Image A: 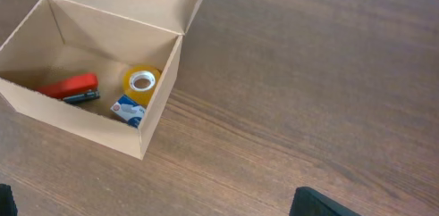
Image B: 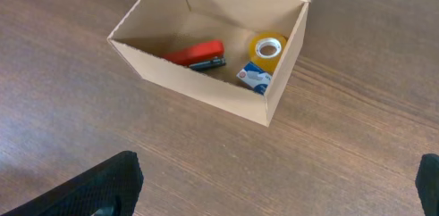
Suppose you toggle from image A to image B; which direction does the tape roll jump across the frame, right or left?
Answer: Right.
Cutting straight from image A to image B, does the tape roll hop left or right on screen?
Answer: Right.
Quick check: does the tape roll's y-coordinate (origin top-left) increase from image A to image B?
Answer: No.
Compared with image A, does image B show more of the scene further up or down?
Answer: Down.
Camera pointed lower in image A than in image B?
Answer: No.
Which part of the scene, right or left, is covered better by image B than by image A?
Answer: Left.
